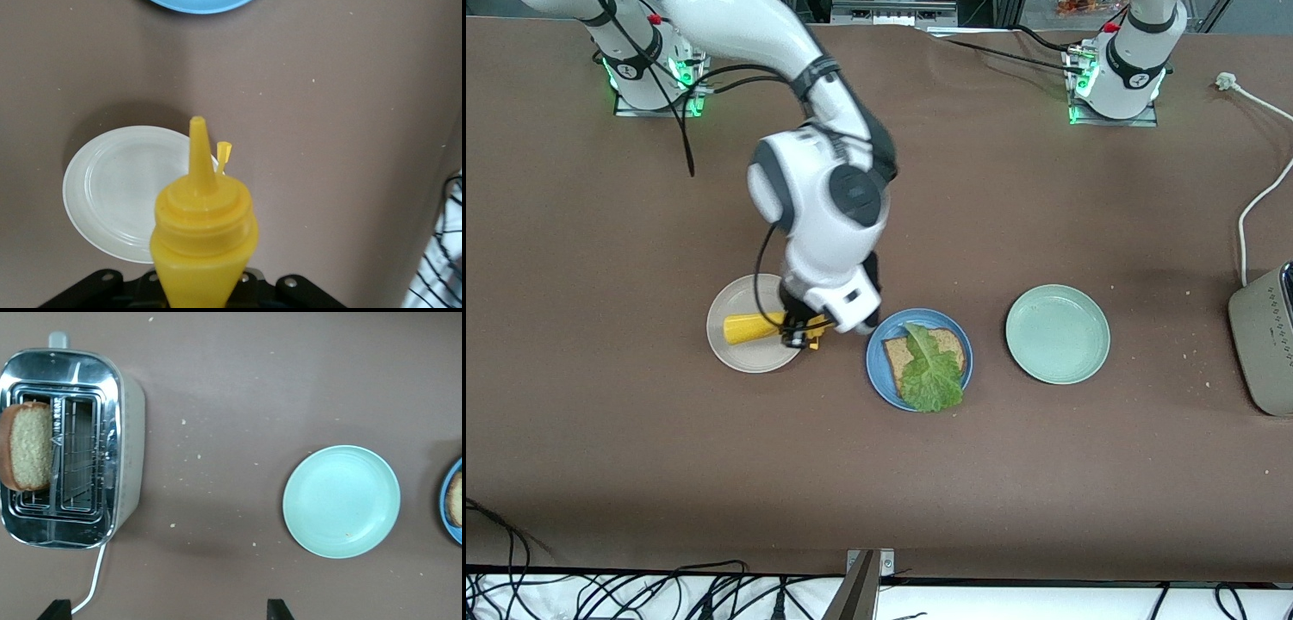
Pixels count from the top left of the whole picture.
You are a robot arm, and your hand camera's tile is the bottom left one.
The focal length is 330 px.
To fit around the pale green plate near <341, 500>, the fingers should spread 19.9 centimetres.
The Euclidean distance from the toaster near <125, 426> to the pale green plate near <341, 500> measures 39.3 centimetres.
